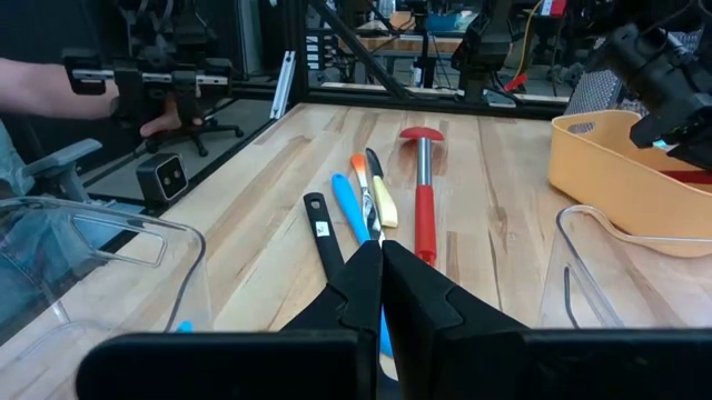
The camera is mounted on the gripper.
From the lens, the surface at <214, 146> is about 2.615 m away.
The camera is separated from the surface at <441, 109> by 0.729 m.
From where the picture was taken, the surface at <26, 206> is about 0.248 m away.
